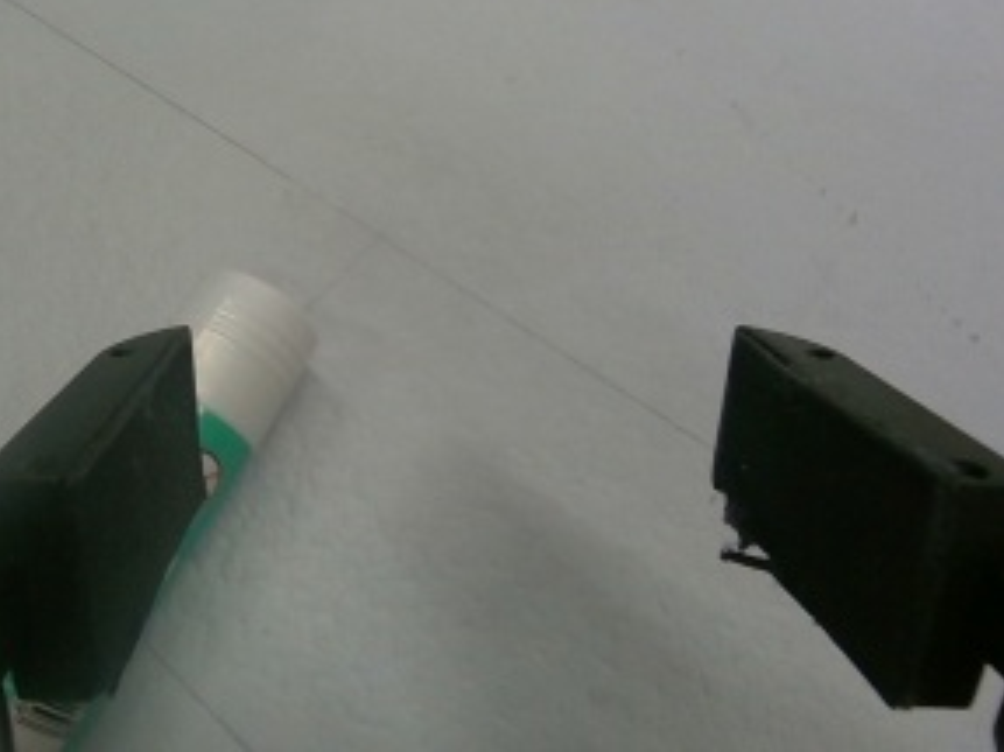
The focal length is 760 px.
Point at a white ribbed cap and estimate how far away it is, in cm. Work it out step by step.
Pixel: (250, 323)
Endpoints: (185, 320), (293, 385)
Apparent size = √((293 - 185)² + (385 - 320)²) = 126 px
Real size ≈ 2.3 cm
Depth = focal length × real size / apparent size = 760 × 2.3 / 126 = 13.9 cm
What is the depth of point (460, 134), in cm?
19.1
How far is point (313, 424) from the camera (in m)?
0.154
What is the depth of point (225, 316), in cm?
13.8
